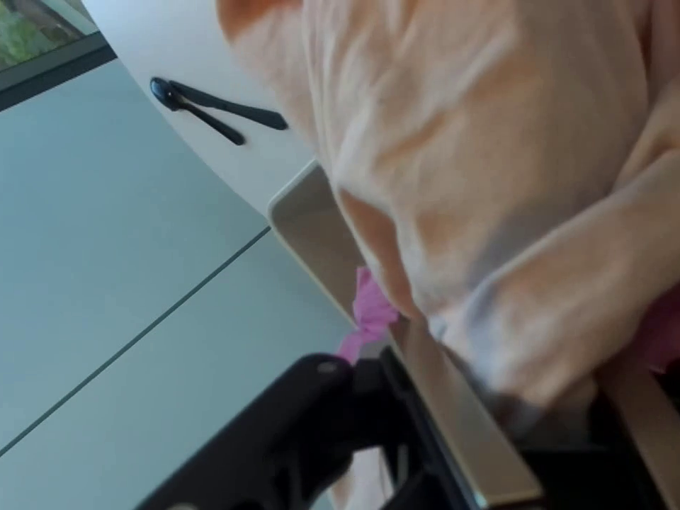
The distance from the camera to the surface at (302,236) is 0.439 metres.
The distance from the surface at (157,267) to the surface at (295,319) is 0.306 metres.
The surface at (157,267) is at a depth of 1.035 metres.
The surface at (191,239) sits 1.075 metres from the camera.
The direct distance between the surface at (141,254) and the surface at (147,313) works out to 0.148 metres.
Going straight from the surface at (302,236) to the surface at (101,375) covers 0.622 metres.
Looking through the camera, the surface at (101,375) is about 0.895 metres away.
